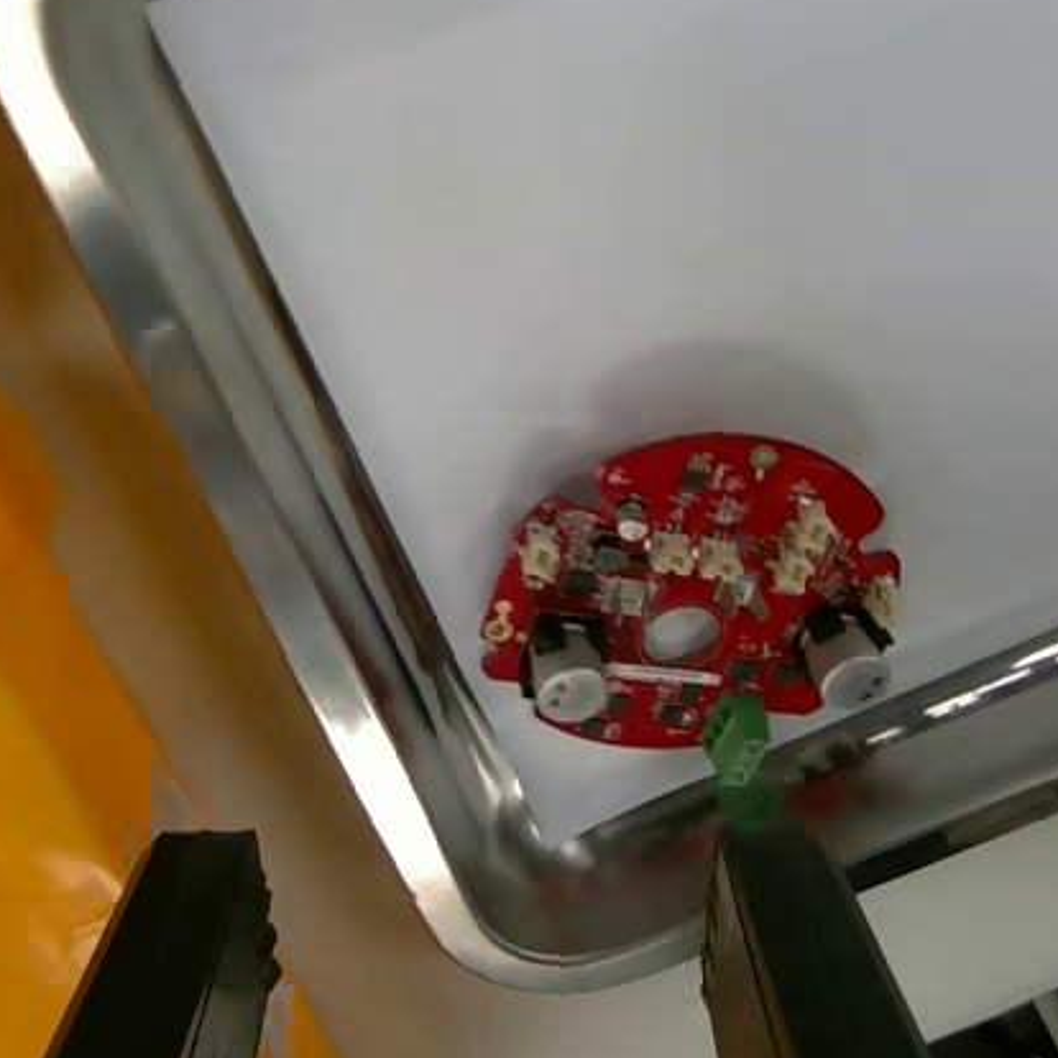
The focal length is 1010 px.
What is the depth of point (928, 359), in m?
0.221
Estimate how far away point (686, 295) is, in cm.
20.8
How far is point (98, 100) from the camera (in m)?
0.160
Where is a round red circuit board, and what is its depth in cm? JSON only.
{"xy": [686, 573], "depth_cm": 21.5}
